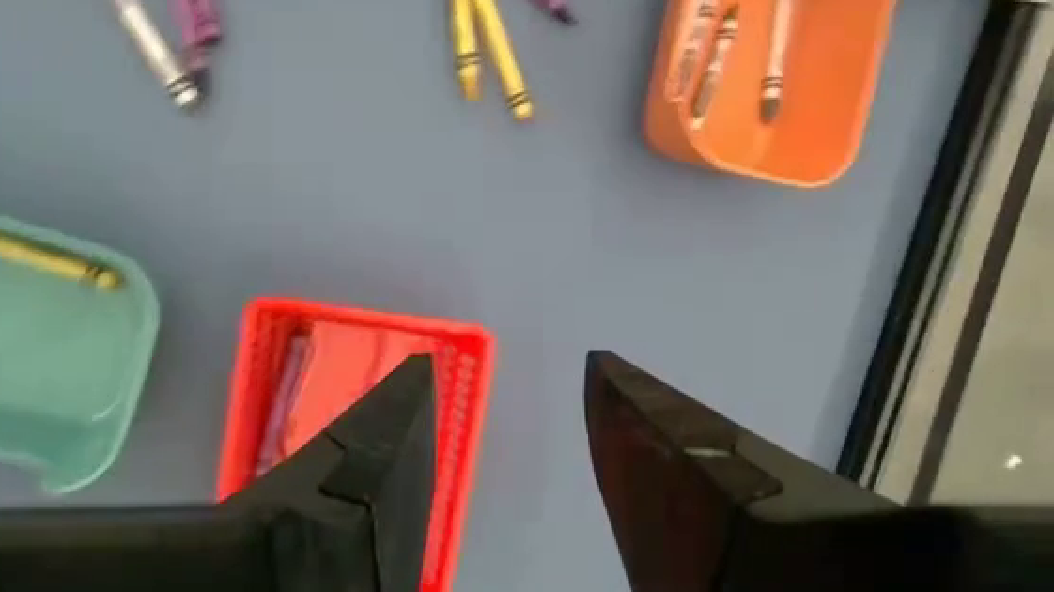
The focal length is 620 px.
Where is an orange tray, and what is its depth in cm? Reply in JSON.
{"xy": [797, 151], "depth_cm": 34.6}
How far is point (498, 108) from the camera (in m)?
0.33
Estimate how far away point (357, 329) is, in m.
0.33
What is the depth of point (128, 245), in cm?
29.8
